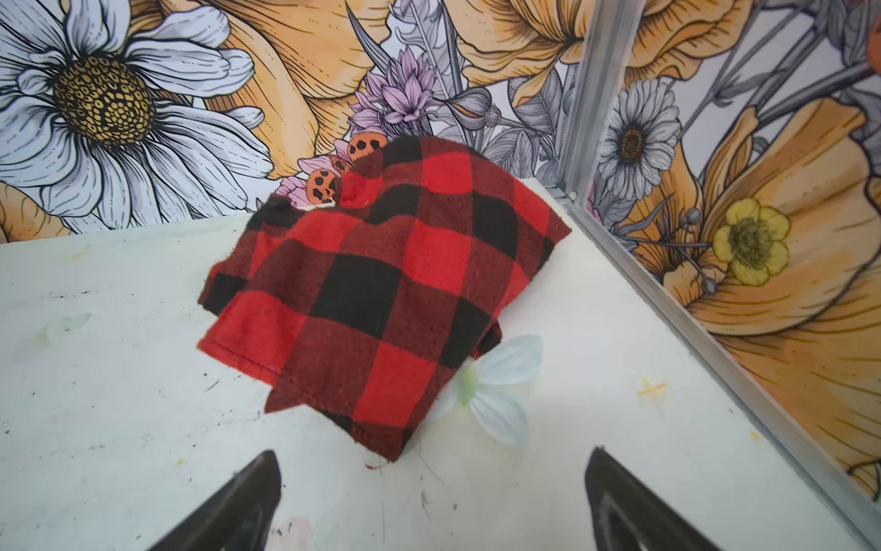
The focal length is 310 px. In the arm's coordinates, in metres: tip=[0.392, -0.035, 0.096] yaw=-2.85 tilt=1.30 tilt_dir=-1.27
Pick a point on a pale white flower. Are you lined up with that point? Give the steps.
Pale white flower: at (500, 382)
Spot straight below the gripper: (440, 538)
Gap right in the picture ≈ 0.044 m
Gap up in the picture ≈ 0.082 m
Picture right, in the arm's axes = (cos(yaw), sin(yaw)) = (cos(-2.85), sin(-2.85)) = (-0.958, -0.287)
Picture up, in the arm's axes = (-sin(yaw), cos(yaw)) = (0.287, -0.958)
Move = gap right × picture right + gap up × picture up = 0.044 × (-0.958, -0.287) + 0.082 × (0.287, -0.958) = (-0.019, -0.091) m
New position = tip + move = (0.392, -0.035) + (-0.019, -0.091) = (0.373, -0.126) m
Distance to move = √((-0.019)² + (-0.091)²) = 0.093 m
Lined up (within 0.02 m)? 0.093 ≥ 0.02, so no
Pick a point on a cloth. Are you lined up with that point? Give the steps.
Cloth: at (382, 286)
Spot straight below the gripper: (440, 538)
Gap right in the picture ≈ -0.026 m
Gap up in the picture ≈ 0.092 m
Picture right, in the arm's axes = (cos(yaw), sin(yaw)) = (cos(-2.85), sin(-2.85)) = (-0.958, -0.287)
Picture up, in the arm's axes = (-sin(yaw), cos(yaw)) = (0.287, -0.958)
Move = gap right × picture right + gap up × picture up = -0.026 × (-0.958, -0.287) + 0.092 × (0.287, -0.958) = (0.051, -0.081) m
New position = tip + move = (0.392, -0.035) + (0.051, -0.081) = (0.443, -0.116) m
Distance to move = √(0.051² + (-0.081)²) = 0.096 m
Lined up (within 0.02 m)? 0.096 ≥ 0.02, so no
